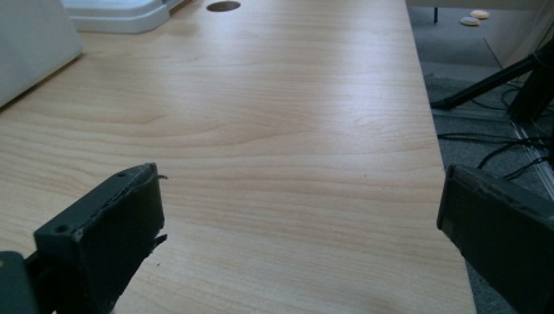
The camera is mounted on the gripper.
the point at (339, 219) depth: 5.8 inches
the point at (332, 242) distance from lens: 5.4 inches
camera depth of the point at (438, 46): 66.5 inches
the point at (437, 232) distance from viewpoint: 5.5 inches
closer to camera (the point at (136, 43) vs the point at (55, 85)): The point at (55, 85)
